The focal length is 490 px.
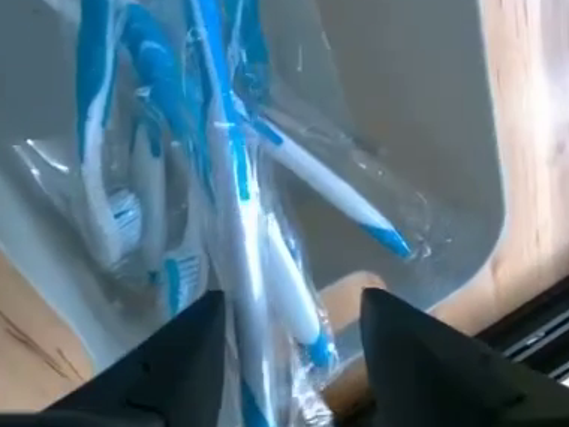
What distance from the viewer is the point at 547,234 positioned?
312mm

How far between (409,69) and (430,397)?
4.13 inches

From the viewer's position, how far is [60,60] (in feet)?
0.52

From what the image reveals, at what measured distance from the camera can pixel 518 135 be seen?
0.26m

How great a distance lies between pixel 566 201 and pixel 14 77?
304mm

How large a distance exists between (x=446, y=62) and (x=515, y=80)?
0.427 feet

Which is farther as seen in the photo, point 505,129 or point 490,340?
point 490,340

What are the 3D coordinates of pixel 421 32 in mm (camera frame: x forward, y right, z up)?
(138, 38, 50)

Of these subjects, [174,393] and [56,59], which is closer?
[174,393]

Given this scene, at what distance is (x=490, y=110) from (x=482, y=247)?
4.7 centimetres

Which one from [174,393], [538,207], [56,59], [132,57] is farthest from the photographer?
[538,207]

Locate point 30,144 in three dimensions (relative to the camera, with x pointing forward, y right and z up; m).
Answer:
(0.165, -0.089, 0.024)

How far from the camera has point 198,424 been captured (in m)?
0.07

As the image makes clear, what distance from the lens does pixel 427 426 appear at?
0.245ft

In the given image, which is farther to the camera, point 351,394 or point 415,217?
point 351,394

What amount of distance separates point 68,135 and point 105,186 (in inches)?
1.33

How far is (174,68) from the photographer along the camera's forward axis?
0.13 metres

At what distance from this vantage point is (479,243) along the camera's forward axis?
164mm

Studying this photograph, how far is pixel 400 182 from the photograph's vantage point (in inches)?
6.68

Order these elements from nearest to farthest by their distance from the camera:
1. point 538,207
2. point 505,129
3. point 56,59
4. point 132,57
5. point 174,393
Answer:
point 174,393, point 132,57, point 56,59, point 505,129, point 538,207

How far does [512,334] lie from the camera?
326 millimetres

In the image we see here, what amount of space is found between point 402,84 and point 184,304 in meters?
0.10

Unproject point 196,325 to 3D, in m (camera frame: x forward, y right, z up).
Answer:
(0.082, -0.015, -0.019)
